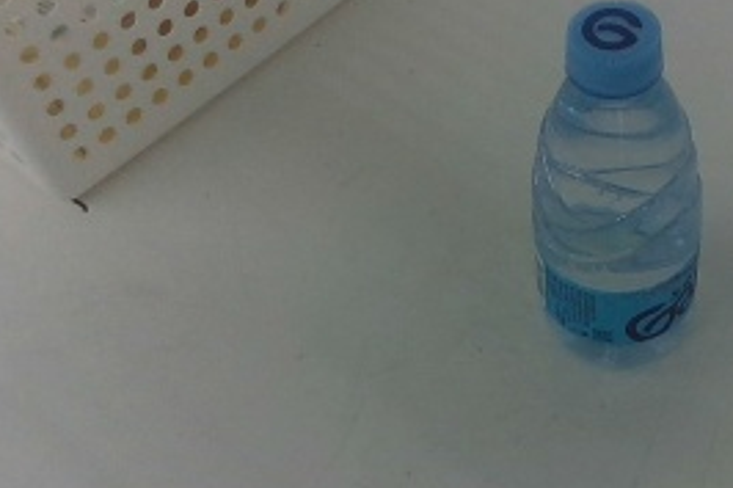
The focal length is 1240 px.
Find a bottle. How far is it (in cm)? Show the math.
Location: (624, 183)
Opposite edges: (533, 175), (698, 175)
Size in the image = 698 - 533 = 165 px
True size ≈ 6.1 cm
Depth = focal length · true size / size in the image = 1240 · 6.1 / 165 = 45.8 cm
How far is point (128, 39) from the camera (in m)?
0.55
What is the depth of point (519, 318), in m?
0.55
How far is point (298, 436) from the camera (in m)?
0.52
